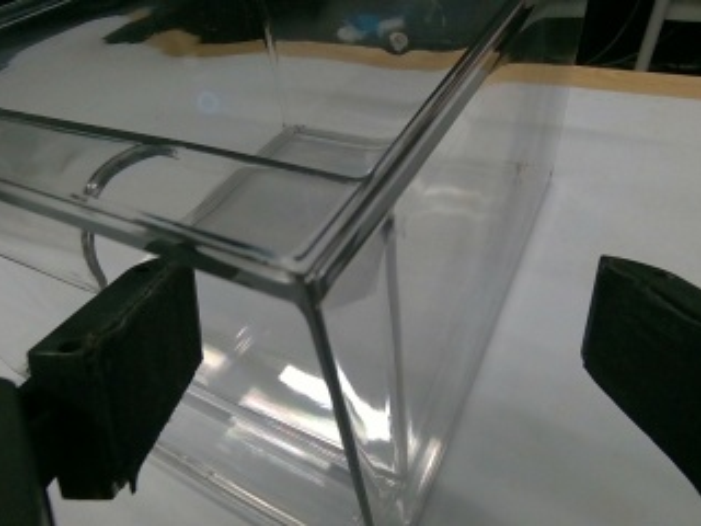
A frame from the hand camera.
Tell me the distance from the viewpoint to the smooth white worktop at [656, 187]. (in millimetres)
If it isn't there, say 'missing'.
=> 217 mm.
